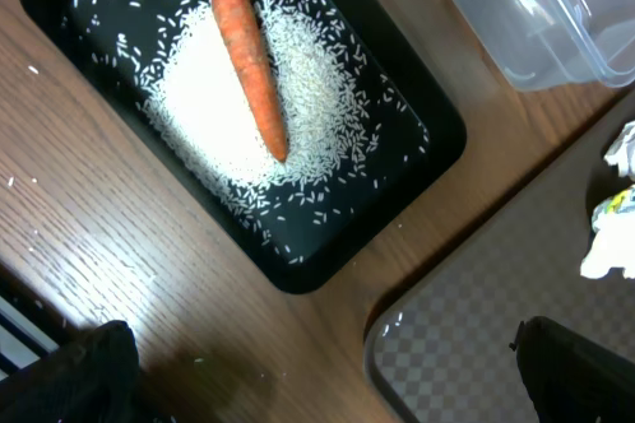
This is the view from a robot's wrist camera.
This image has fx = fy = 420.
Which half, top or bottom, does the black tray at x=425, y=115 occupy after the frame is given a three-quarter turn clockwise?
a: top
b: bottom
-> a
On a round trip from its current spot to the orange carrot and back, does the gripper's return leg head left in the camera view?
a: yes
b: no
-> b
